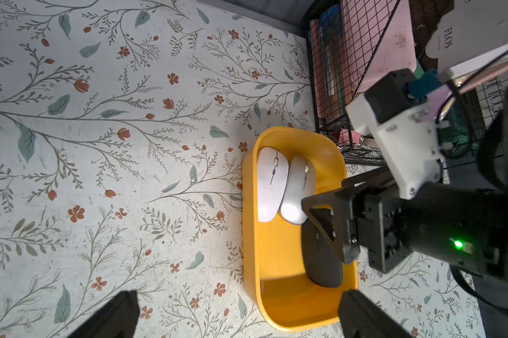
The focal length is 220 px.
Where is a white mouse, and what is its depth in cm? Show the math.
Position in the image: (273, 168)
Opposite edges: (272, 148), (272, 218)
Size in pixels = 218 − 148 = 70 px
Real size ≈ 9.8 cm
Depth = focal length × real size ÷ size in pixels = 220 × 9.8 ÷ 70 = 30.8 cm
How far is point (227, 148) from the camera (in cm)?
33.6
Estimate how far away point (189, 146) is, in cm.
31.3
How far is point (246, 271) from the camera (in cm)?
28.5
